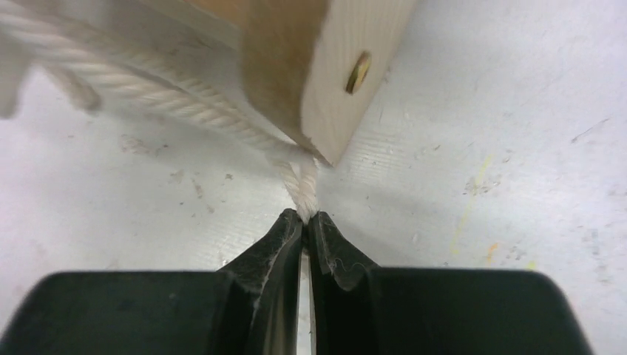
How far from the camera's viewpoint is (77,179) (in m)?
0.204

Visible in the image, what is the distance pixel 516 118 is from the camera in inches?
6.81

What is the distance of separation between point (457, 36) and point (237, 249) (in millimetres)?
175

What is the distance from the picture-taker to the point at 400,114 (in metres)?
0.181

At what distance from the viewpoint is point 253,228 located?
189 millimetres

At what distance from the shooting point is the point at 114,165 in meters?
0.201

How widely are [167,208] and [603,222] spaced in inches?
9.55

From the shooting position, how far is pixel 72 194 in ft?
0.669

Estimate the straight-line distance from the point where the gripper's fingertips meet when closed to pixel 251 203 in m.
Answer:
0.051

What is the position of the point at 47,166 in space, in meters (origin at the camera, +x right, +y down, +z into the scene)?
(-0.172, -0.007, 0.207)

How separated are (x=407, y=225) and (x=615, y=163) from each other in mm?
112

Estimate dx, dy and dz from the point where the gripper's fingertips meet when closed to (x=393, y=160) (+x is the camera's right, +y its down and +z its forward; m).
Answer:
(0.049, -0.027, 0.031)

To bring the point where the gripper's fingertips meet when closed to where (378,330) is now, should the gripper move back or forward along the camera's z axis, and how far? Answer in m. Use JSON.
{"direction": "back", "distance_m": 0.116}

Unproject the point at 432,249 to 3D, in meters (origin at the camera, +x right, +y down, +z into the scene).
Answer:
(0.067, 0.040, 0.176)

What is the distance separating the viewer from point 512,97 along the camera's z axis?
0.174m

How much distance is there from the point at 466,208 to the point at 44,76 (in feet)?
0.908

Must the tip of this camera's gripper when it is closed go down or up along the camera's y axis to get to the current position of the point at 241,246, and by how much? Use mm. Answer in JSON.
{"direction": "down", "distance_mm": 23}

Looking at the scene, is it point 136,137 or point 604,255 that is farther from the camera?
point 136,137

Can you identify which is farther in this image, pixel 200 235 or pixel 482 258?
pixel 200 235

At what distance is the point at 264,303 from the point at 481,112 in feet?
0.541

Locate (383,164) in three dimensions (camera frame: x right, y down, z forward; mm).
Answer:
(41, -7, 181)

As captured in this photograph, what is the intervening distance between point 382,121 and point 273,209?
8.0 centimetres

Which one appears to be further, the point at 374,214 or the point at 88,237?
the point at 88,237

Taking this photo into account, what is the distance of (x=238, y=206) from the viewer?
7.48 inches

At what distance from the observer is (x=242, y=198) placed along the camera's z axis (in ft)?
0.623
